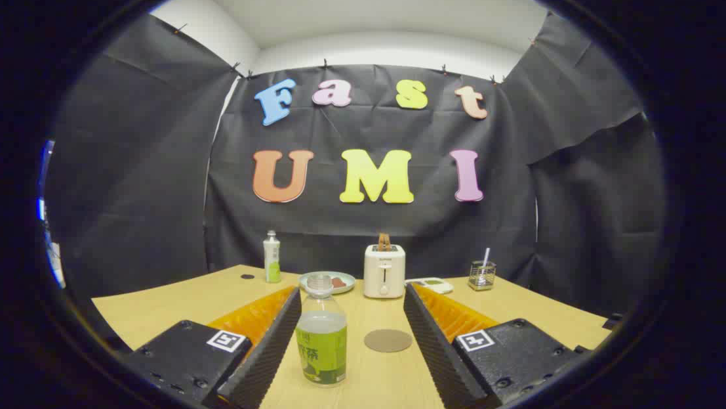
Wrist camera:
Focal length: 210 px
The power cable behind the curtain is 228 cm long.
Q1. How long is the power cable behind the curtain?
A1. 228 cm

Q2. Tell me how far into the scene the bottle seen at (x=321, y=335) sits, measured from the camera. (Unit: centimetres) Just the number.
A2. 18.1

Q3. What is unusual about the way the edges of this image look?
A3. Dark, rounded fisheye-style edges

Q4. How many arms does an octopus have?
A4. An octopus has eight arms.

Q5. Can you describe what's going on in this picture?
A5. A two-jawed gripper with black and orange fingers reaches over a light wooden table holding bottles, a toaster, a plate and a few other small items. Black sheeting hangs around the table, with big colourful letters fixed to the back.

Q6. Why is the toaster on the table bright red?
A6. It isn't red; it's white.

